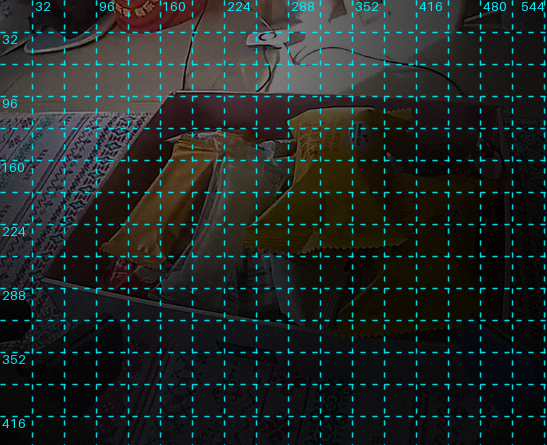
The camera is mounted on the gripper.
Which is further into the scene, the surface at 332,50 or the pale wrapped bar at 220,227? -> Of the surface at 332,50 and the pale wrapped bar at 220,227, the one with the larger depth is the surface at 332,50.
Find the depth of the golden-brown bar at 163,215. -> The camera is separated from the golden-brown bar at 163,215 by 12.9 inches.
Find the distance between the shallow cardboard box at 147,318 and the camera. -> As far as I can tell, the shallow cardboard box at 147,318 is 11.5 inches from the camera.
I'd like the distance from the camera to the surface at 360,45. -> The z-distance from the camera to the surface at 360,45 is 46.0 inches.
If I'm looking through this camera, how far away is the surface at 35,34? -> The camera's distance to the surface at 35,34 comes out to 57.7 inches.
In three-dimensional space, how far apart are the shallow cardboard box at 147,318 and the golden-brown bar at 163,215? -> The distance separating the shallow cardboard box at 147,318 and the golden-brown bar at 163,215 is roughly 2.6 inches.
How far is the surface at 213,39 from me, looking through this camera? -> The distance between the lens and the surface at 213,39 is 50.1 inches.
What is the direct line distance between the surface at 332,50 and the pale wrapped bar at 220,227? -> The distance of the surface at 332,50 from the pale wrapped bar at 220,227 is about 37.4 inches.
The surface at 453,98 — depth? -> The distance between the lens and the surface at 453,98 is 39.2 inches.
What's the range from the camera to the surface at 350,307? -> The camera is separated from the surface at 350,307 by 10.0 inches.
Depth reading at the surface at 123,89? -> Seen from the camera, the surface at 123,89 lies at a depth of 47.3 inches.
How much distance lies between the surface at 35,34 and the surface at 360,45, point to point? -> The Euclidean distance from the surface at 35,34 to the surface at 360,45 measures 37.2 inches.
